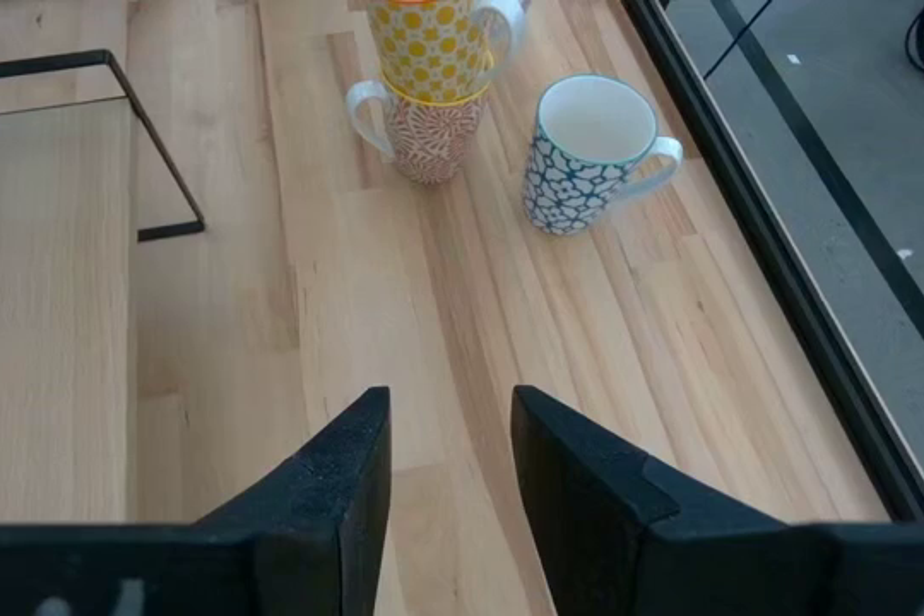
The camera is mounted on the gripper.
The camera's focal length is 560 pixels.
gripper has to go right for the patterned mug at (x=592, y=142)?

Yes.

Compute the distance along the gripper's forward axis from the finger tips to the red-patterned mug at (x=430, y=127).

34.8 centimeters.

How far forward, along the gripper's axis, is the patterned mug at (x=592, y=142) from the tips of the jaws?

33.7 centimeters.

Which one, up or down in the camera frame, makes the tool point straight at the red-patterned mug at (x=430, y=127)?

Up.

